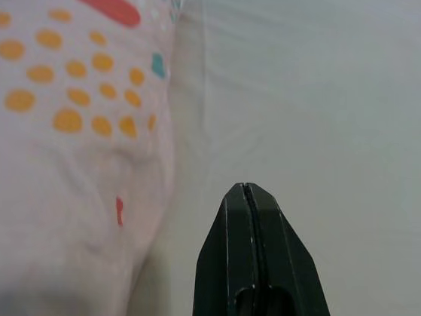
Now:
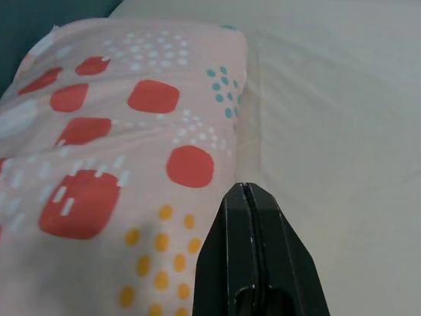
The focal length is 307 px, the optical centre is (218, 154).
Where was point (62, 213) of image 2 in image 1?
out of view
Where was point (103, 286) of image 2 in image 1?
out of view
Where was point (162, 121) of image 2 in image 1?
out of view
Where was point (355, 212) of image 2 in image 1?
[315, 90]
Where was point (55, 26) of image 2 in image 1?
out of view
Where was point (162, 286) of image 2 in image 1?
[39, 73]
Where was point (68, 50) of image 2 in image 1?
out of view
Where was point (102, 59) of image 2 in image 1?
out of view
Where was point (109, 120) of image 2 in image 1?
out of view
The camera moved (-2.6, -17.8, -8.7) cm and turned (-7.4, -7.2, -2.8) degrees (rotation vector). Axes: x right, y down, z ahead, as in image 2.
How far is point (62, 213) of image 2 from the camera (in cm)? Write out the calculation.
In image 1: out of view, so can't triangulate
Depth ≈ 26.5 cm
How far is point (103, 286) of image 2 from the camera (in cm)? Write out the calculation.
In image 1: out of view, so can't triangulate
Depth ≈ 23.9 cm
